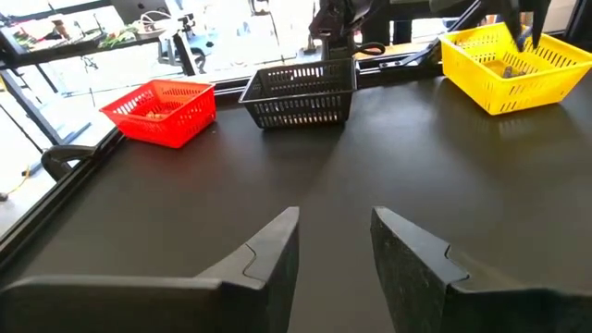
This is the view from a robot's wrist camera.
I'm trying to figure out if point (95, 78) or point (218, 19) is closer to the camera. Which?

point (218, 19)

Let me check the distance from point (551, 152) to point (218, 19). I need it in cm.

266.1 centimetres

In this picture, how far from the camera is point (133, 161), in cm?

42.6 centimetres

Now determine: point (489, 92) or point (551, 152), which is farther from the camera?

point (489, 92)

